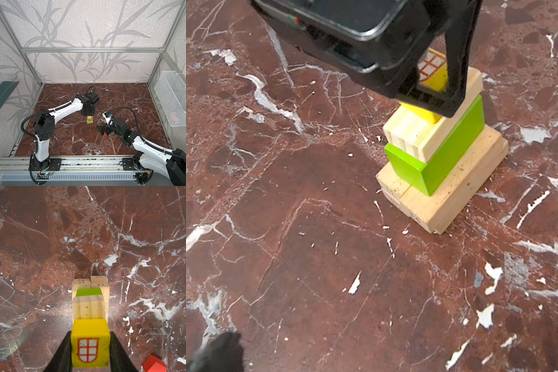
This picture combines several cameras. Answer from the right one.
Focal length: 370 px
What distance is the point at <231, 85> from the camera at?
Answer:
Looks like 15.7 in.
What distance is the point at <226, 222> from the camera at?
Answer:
Looks like 12.2 in.
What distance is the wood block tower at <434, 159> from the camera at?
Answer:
Looks like 8.3 in.
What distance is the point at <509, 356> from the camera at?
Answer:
Looks like 8.0 in.
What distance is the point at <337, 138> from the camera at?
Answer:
Looks like 12.4 in.
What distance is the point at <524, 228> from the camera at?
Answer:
Looks like 9.1 in.
